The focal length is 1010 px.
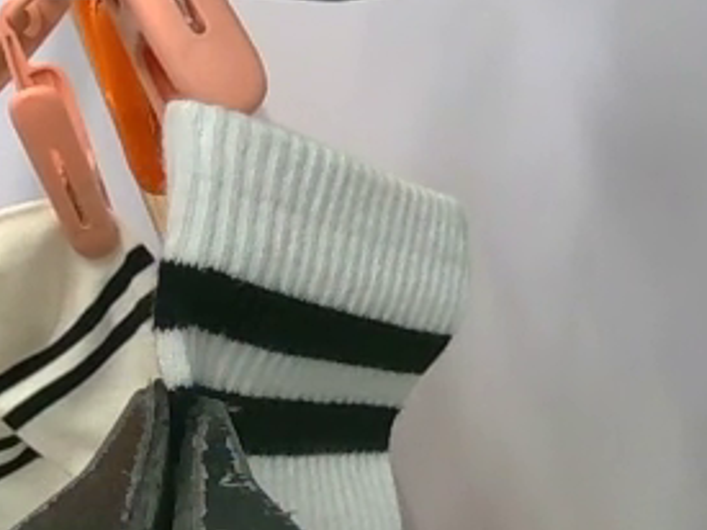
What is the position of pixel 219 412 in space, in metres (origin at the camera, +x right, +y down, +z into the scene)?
(-0.018, 0.020, 0.135)

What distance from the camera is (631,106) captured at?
1.617 feet

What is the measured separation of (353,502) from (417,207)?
0.051 meters

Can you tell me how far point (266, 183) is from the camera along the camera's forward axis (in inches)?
5.75

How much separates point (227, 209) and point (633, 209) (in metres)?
0.393

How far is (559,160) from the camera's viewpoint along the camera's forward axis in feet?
1.668

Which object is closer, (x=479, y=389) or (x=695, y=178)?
(x=695, y=178)

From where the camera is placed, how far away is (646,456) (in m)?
0.533

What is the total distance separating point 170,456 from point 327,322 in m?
0.047

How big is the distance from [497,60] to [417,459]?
0.730 feet

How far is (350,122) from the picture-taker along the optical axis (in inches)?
21.03

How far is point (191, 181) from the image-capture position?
14.0 centimetres

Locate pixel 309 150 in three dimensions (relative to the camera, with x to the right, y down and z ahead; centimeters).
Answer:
(-0.7, -1.7, 15.1)

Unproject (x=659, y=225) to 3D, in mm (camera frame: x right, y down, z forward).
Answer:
(144, -18, 502)

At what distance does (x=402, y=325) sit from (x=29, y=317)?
0.350 ft

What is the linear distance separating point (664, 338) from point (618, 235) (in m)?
0.056

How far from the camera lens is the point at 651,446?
53.1cm

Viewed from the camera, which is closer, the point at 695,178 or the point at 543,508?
the point at 695,178

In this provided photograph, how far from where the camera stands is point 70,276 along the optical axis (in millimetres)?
237

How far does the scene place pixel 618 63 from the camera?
1.605 feet
